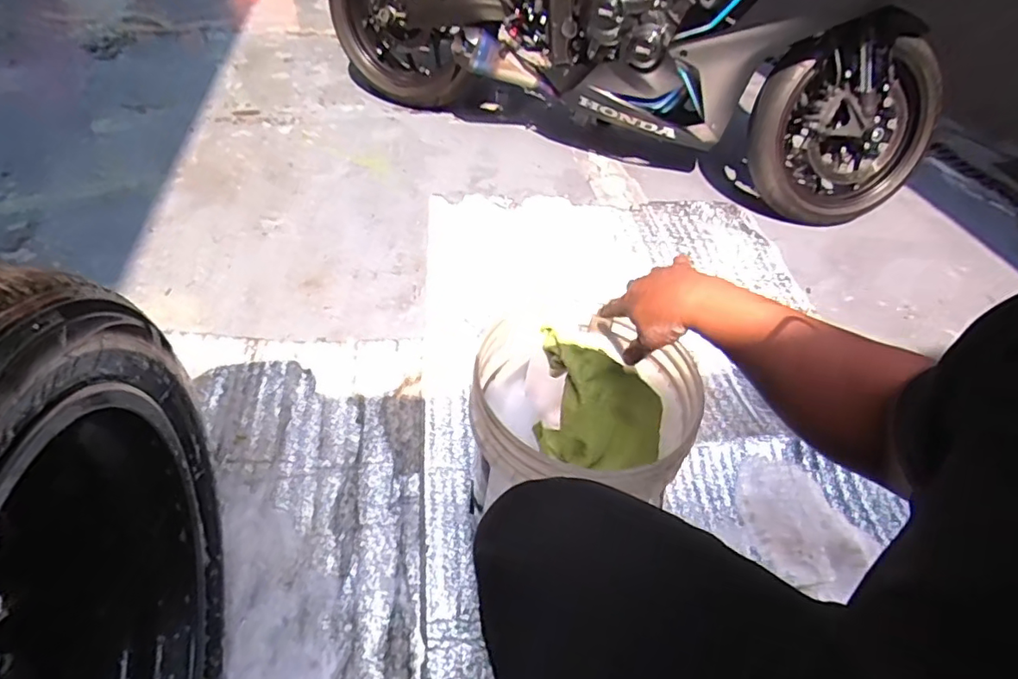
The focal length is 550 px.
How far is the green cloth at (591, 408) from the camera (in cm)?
74.8
